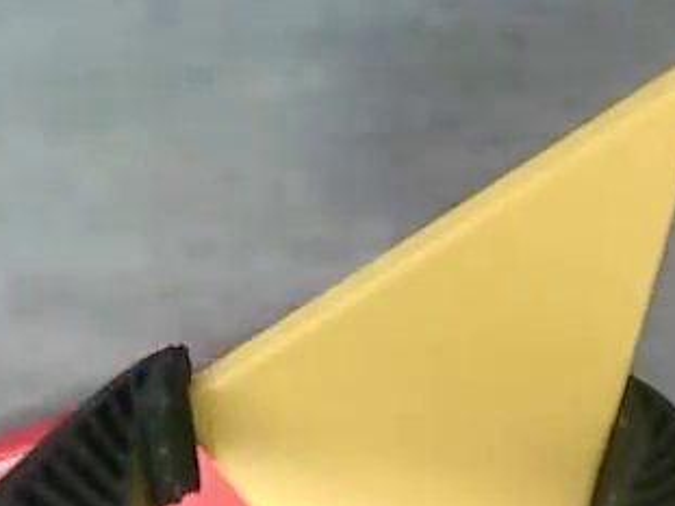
(1) Nearer to camera: the surface at (246,381), or the surface at (350,24)?
[A] the surface at (246,381) [B] the surface at (350,24)
Solution: [A] the surface at (246,381)
(2) Need depth of the surface at (623,40) from the camera.
[A] 2.4 centimetres [B] 8.0 centimetres [C] 4.4 centimetres [D] 14.5 centimetres
Solution: [D] 14.5 centimetres
(3) In this photo, does the surface at (326,270) lie less than 8 centimetres from the point the shot was taken from?
[A] No [B] Yes
Solution: [A] No
(4) Range to the surface at (252,18)?
[A] 29.3 centimetres [B] 14.6 centimetres
Solution: [B] 14.6 centimetres
(5) Estimate depth: the surface at (131,85).
[A] 9.0 centimetres [B] 5.3 centimetres [C] 15.0 centimetres
Solution: [C] 15.0 centimetres
(6) Give me the depth of the surface at (137,163).
[A] 15.3 centimetres [B] 8.1 centimetres
Solution: [A] 15.3 centimetres
(7) Measure the surface at (623,40) to the surface at (350,24), straight line.
[A] 4.1 centimetres [B] 2.4 centimetres
Solution: [A] 4.1 centimetres
(8) Can you estimate how far the surface at (252,18) is from the surface at (131,85)?
Solution: 2.2 centimetres.
